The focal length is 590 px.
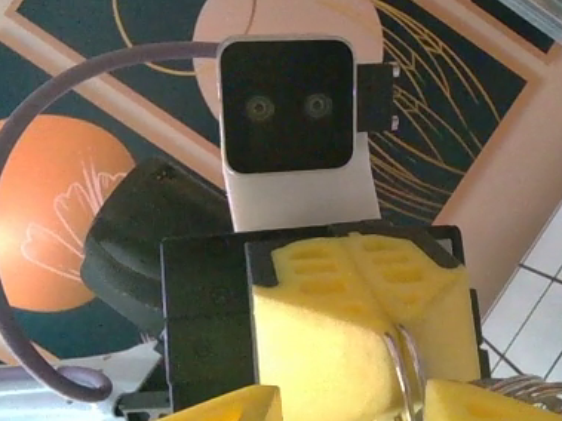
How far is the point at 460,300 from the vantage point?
123 mm

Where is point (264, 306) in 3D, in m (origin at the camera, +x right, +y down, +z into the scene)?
(-0.003, 0.020, 0.124)

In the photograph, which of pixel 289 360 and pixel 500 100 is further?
pixel 500 100

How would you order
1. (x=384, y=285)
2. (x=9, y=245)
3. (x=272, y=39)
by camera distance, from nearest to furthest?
(x=384, y=285) → (x=272, y=39) → (x=9, y=245)

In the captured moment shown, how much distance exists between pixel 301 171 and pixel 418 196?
1.987 ft

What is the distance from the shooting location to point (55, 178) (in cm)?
79.8

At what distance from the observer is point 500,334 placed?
65.1 cm

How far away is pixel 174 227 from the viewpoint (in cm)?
25.2

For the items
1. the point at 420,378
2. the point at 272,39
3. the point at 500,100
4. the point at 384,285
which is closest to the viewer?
the point at 420,378

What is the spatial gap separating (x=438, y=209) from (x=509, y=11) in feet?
0.93

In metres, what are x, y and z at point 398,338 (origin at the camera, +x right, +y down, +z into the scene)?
(0.021, 0.023, 0.105)

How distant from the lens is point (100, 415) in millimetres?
316

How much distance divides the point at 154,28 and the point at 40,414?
1.865ft

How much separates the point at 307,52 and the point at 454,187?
2.068 feet

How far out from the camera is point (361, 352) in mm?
108

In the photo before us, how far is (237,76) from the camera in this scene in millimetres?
180

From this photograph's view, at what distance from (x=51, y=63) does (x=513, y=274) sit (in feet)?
2.15

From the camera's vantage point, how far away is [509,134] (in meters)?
0.76

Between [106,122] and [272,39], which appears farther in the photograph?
[106,122]

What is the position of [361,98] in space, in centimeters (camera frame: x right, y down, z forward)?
(2.6, -3.6, 18.7)

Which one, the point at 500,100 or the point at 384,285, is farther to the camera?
the point at 500,100

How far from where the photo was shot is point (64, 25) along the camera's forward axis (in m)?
0.79

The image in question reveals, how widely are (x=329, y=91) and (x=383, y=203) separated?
1.982 ft
